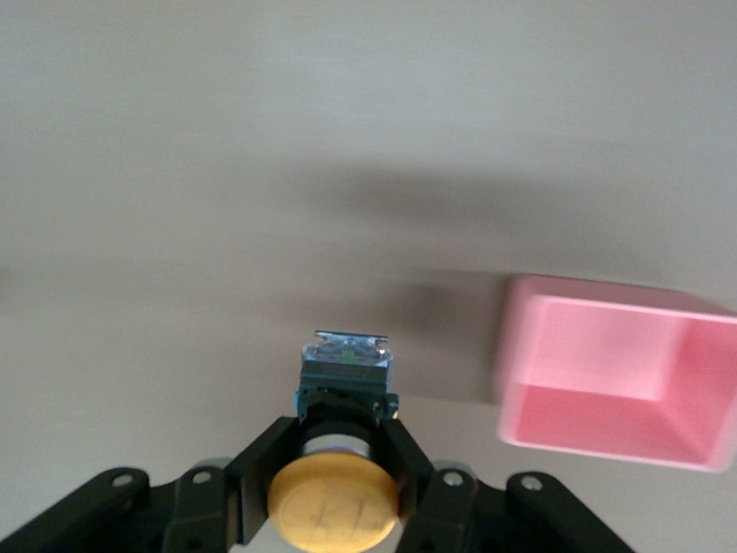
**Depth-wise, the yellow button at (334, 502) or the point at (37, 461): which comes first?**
the yellow button at (334, 502)

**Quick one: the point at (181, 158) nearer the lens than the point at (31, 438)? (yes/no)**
yes

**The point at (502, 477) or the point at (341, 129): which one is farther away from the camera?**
the point at (502, 477)

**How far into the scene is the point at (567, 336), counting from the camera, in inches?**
approximately 13.6 inches

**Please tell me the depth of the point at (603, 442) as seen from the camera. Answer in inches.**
approximately 12.1 inches

